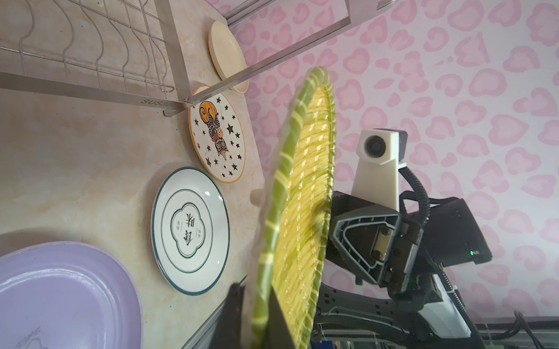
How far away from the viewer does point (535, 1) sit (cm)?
63.1 cm
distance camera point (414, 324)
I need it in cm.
47.9 cm
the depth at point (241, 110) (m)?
0.750 m
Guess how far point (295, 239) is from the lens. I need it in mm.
173 mm
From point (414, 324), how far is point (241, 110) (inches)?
24.3 in
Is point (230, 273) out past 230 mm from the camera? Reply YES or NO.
YES
